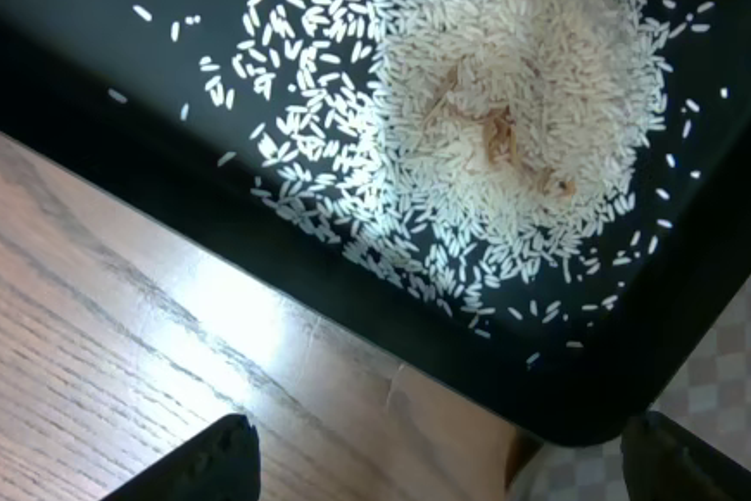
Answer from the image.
Q1. distance left right from fingers to the black tray at 568,398? [metres] Just the number. Count right as positive.
A1. +0.050

Q2. From the tips of the fingers, how far forward along the approach axis is the black tray at 568,398? [metres] Just the number.
A2. 0.093

